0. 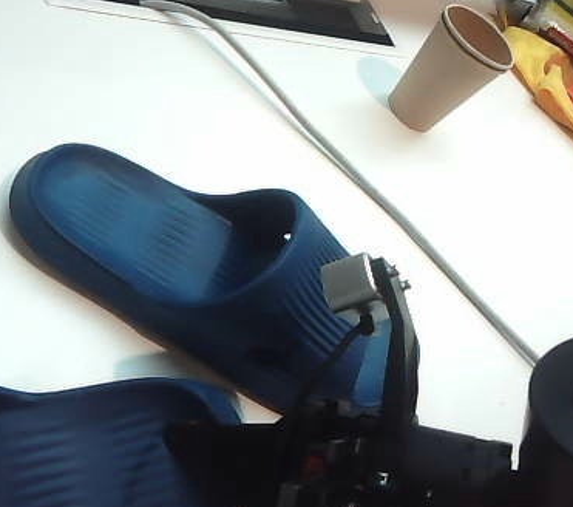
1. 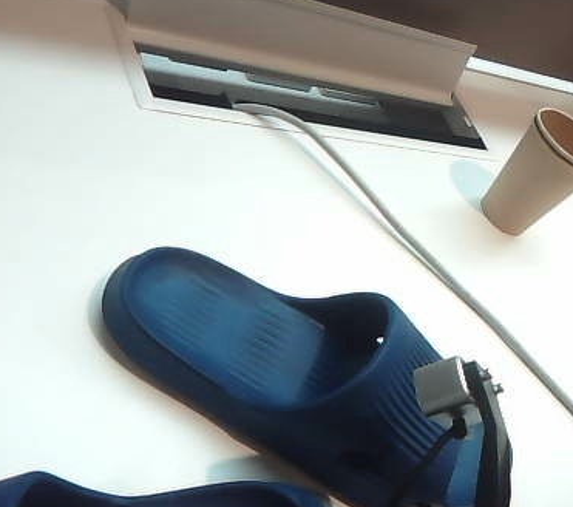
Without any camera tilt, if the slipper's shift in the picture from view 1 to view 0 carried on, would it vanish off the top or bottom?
Top
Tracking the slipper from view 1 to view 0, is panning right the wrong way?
Yes
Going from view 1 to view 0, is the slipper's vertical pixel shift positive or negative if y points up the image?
Positive
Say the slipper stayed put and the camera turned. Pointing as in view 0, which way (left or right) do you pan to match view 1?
Left
